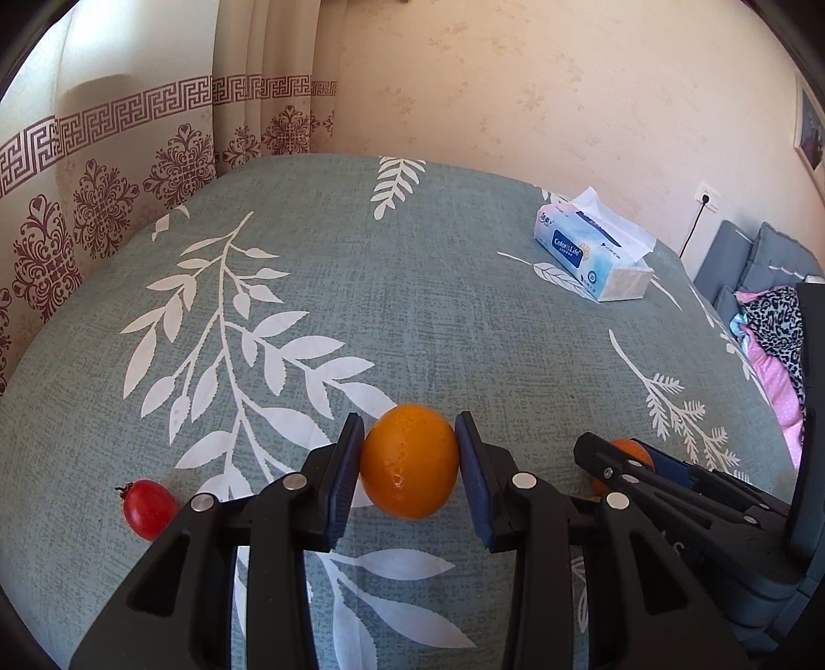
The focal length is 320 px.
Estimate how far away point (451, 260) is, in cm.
27.3
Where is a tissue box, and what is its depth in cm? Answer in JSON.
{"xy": [586, 250], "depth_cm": 26.7}
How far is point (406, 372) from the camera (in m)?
0.184
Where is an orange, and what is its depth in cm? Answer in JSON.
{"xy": [411, 450], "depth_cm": 10.2}
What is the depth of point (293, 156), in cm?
39.6
